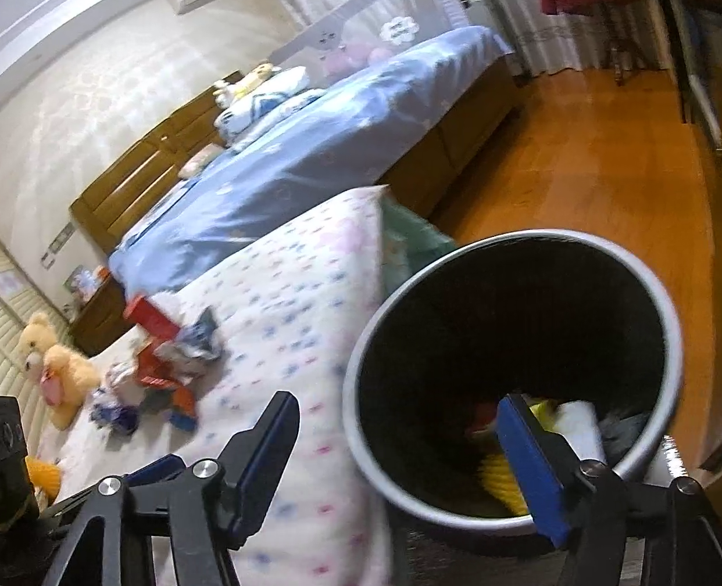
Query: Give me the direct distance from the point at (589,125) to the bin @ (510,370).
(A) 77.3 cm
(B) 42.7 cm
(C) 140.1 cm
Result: C
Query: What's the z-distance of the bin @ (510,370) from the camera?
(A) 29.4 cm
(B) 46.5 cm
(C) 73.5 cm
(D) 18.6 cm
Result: A
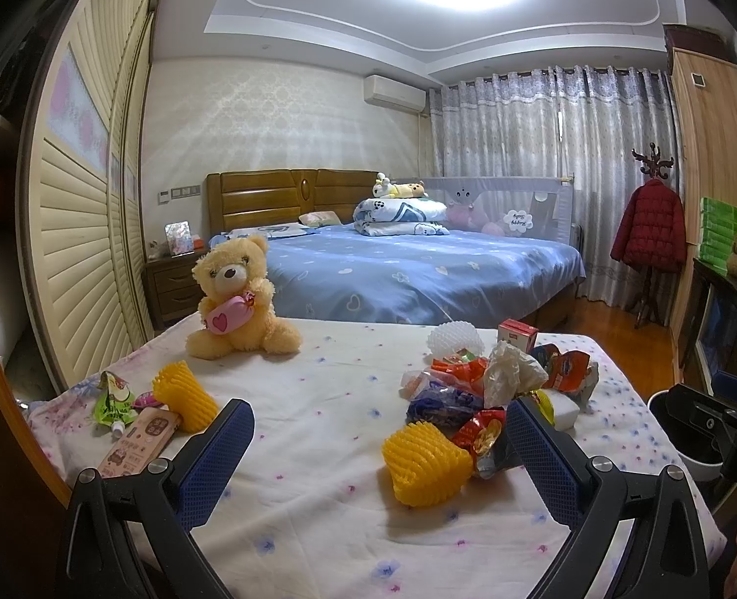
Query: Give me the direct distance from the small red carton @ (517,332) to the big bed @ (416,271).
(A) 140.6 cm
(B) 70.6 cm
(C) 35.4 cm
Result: C
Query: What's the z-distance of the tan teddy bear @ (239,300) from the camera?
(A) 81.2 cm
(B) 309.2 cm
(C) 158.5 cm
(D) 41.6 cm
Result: D
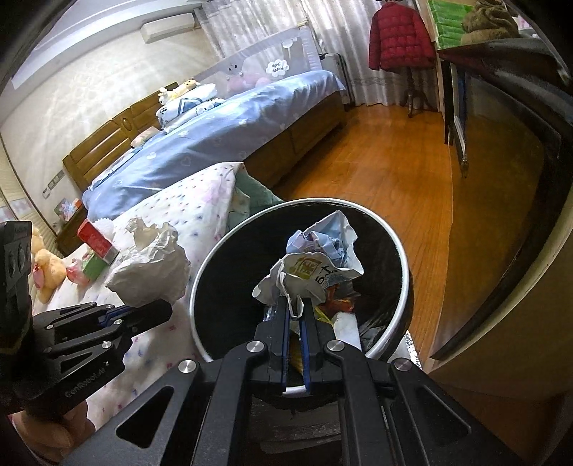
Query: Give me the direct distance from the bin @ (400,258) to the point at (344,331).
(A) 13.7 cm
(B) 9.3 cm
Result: A
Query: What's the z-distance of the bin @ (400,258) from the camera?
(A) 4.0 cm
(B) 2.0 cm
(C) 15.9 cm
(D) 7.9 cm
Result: C
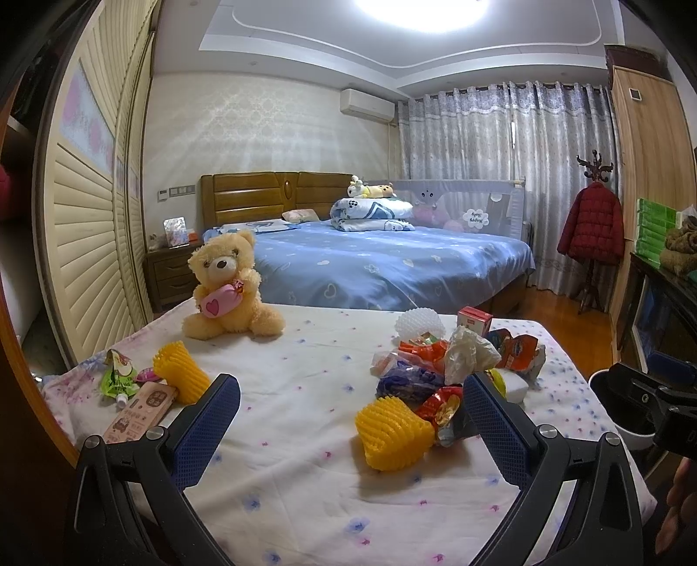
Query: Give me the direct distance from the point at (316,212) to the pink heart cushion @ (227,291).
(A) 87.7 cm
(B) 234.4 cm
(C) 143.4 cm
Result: B
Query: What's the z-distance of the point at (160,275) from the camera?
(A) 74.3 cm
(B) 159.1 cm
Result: B
